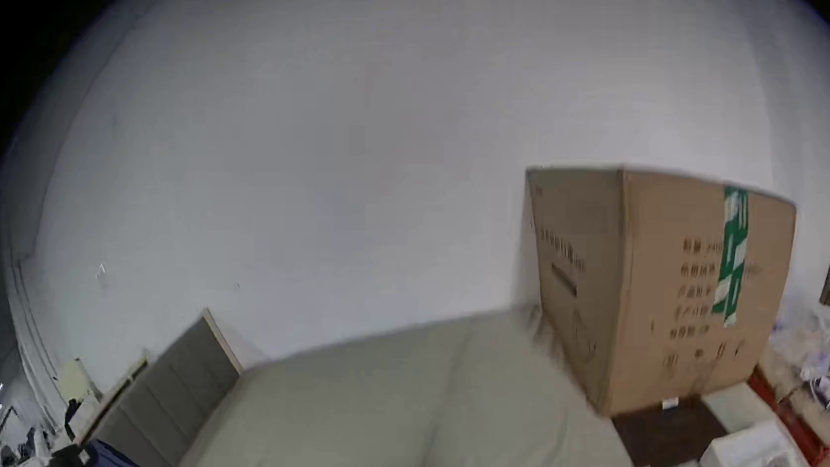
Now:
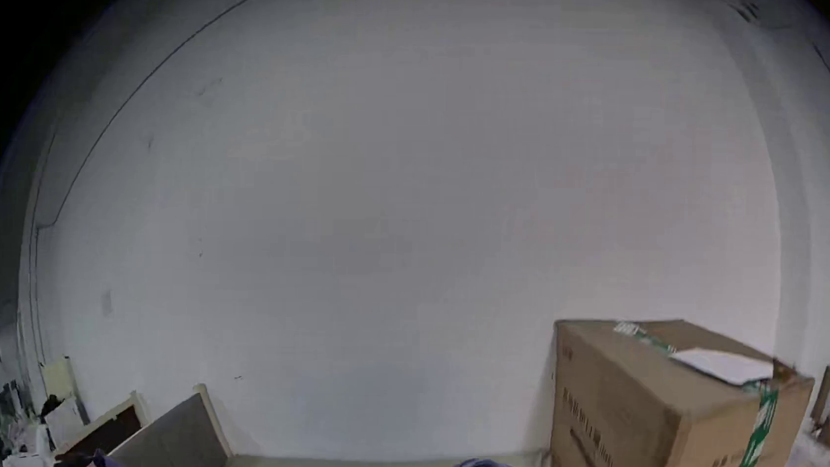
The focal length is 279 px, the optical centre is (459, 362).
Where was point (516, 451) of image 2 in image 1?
[506, 306]
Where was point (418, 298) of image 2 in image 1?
[387, 165]
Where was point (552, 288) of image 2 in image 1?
[516, 137]
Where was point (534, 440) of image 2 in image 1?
[522, 292]
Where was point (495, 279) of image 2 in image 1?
[458, 136]
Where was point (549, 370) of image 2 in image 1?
[526, 217]
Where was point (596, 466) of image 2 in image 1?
[574, 283]
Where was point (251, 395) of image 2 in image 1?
[250, 301]
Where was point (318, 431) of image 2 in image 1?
[315, 317]
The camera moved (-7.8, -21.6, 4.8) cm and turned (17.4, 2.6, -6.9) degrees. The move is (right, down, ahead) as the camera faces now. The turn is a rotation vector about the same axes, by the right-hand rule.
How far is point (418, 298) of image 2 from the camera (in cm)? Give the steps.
In image 1: (387, 165)
Lens distortion: too large to triangulate
Estimated depth ≈ 85.3 cm
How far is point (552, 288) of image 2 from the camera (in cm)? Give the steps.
In image 1: (516, 137)
Lens distortion: too large to triangulate
Estimated depth ≈ 84.0 cm
